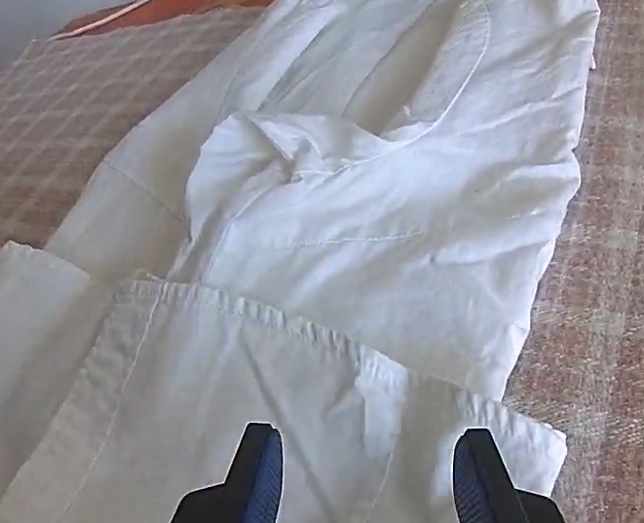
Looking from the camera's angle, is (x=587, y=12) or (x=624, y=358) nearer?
(x=624, y=358)

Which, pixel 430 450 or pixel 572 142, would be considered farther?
pixel 572 142

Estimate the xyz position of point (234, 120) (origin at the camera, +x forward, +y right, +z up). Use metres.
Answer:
(0.247, -0.037, 0.060)

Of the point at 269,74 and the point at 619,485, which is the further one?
the point at 269,74

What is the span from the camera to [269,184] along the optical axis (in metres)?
0.222

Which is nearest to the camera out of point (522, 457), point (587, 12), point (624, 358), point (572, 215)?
point (522, 457)

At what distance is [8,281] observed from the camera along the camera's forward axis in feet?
0.788

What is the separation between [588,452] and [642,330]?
5.0cm

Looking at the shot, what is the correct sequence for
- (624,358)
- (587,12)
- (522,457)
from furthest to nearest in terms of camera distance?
(587,12) → (624,358) → (522,457)

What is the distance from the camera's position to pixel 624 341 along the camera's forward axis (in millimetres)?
182

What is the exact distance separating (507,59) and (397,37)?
84 mm

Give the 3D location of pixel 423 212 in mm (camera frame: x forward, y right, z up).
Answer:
(209, 36, 17)

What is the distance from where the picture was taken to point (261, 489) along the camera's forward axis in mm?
98

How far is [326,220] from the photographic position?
8.23 inches

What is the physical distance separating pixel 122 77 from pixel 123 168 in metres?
0.182

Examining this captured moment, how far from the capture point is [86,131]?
39.2cm

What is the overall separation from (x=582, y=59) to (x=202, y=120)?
0.645ft

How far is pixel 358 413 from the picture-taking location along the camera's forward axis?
16.1 cm

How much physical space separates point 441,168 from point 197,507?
167 millimetres

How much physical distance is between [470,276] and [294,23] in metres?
0.235

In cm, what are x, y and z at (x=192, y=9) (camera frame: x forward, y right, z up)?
(51.5, -12.3, 23.5)

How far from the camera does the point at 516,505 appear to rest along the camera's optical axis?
0.284 ft

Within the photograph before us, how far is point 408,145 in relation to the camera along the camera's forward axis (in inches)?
8.97
